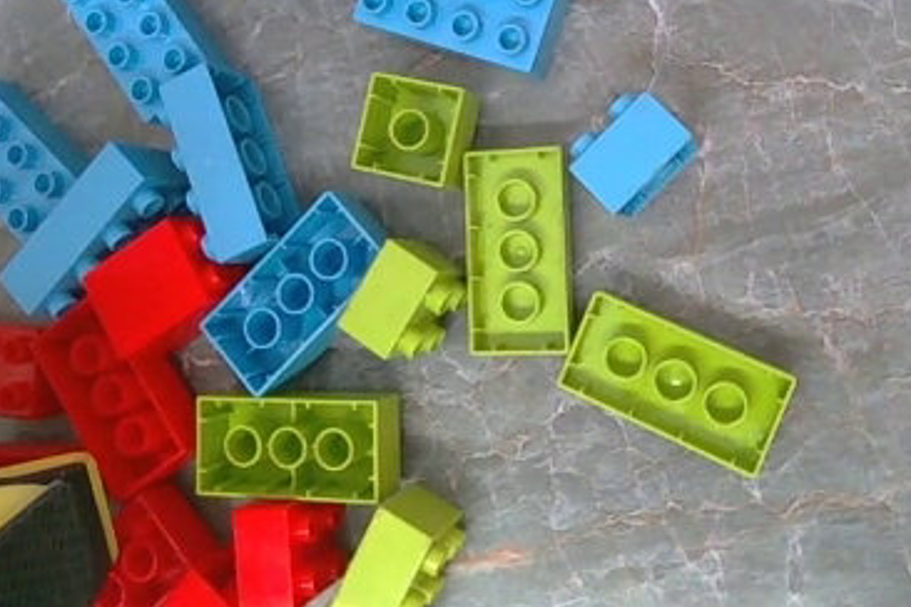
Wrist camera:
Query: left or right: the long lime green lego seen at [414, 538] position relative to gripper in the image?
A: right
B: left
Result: B
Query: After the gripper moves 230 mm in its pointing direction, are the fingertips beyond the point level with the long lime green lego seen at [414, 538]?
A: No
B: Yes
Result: B
